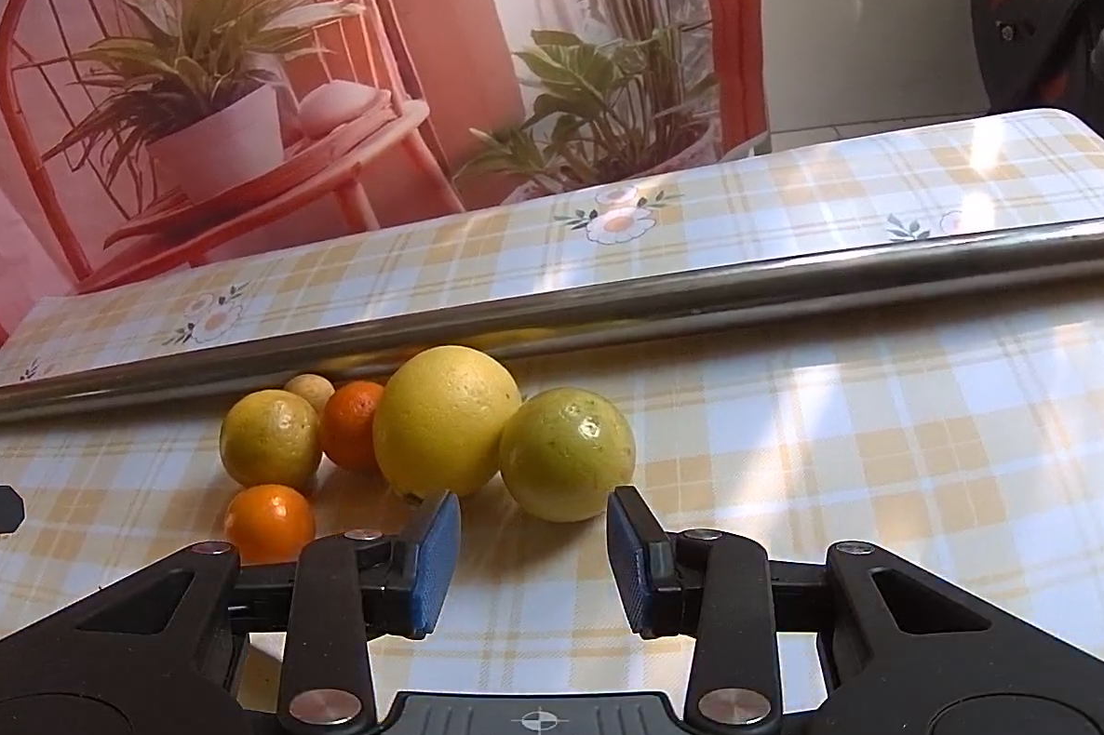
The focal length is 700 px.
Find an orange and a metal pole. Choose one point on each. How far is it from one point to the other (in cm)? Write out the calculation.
Orange: pixel (348, 414), depth ≈ 27.7 cm
Metal pole: pixel (876, 275), depth ≈ 26.5 cm
Offset across the image ≈ 22.6 cm
Depth offset = 27.7 - 26.5 = 1.2 cm
Total distance = √(offset across the image² + depth offset²) = √(22.6² + 1.2²) = 22.6 cm
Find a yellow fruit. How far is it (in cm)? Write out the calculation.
Position in the image: (447, 406)
Edges: (417, 494), (469, 349)
Apparent span = √((469 - 417)² + (494 - 349)²) = 154 px
True span ≈ 5.7 cm
Distance = focal length · true span / apparent span = 700 · 5.7 / 154 = 25.9 cm
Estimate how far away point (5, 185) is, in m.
0.532
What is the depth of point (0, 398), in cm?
40.0
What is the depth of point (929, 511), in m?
0.206
